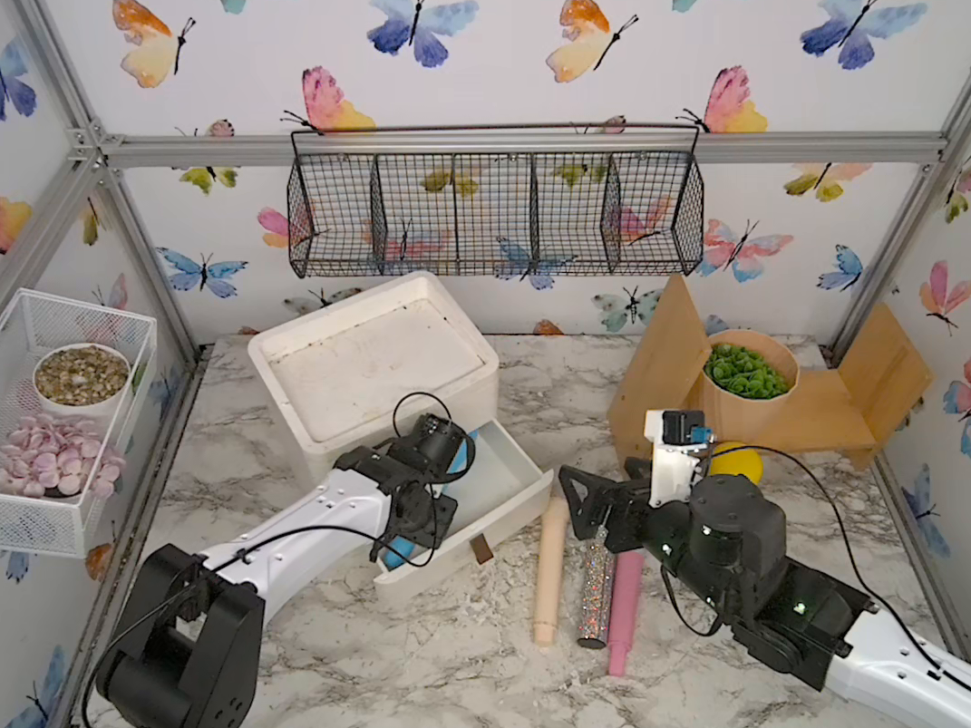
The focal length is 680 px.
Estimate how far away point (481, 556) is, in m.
0.850
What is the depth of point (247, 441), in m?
1.107
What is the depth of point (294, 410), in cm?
81.4
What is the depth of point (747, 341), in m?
0.966
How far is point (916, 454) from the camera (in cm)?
108.0
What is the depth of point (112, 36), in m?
0.851
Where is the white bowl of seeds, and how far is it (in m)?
(72, 377), 0.735 m
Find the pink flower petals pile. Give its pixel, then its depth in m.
(46, 455), 0.637 m
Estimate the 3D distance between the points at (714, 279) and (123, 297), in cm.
96.3
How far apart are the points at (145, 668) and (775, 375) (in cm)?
83.1
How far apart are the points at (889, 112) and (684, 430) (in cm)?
66.1
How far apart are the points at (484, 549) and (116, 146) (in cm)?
74.3
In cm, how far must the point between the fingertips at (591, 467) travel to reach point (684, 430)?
14.2
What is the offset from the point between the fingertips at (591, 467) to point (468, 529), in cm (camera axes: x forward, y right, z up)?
10.4, -13.4, -8.4
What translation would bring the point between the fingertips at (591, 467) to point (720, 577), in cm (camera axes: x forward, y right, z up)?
-15.6, 8.4, -8.2
